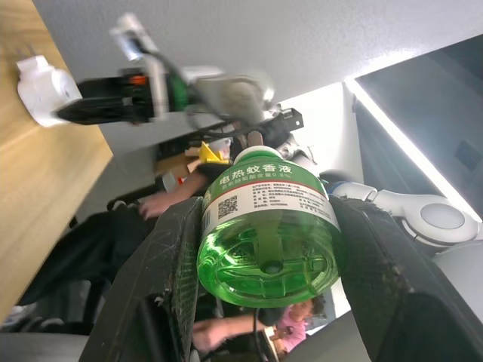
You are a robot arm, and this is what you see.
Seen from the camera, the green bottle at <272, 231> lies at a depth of 76 millimeters.
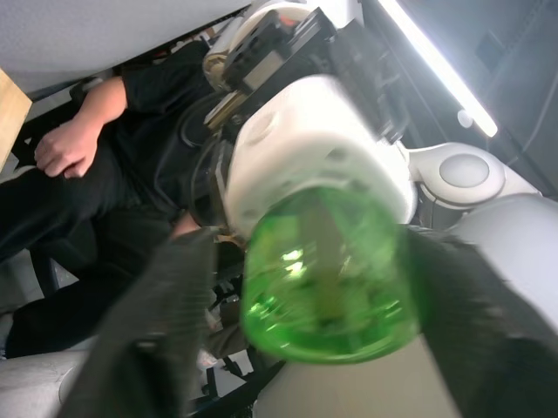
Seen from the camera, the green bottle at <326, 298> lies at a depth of 91 millimeters.
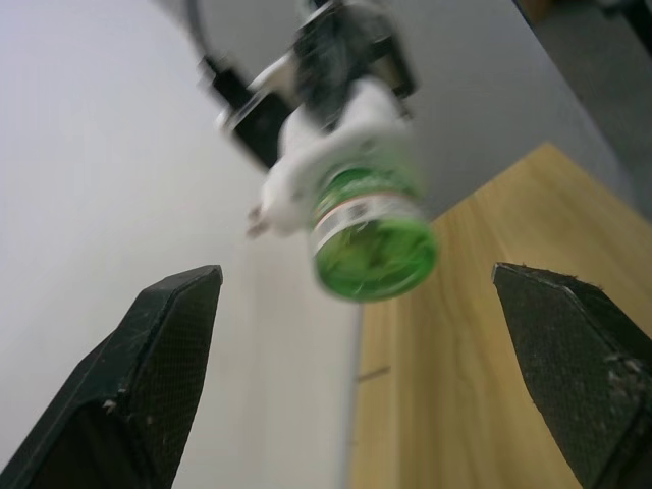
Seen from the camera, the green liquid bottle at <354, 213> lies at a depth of 124 millimeters.
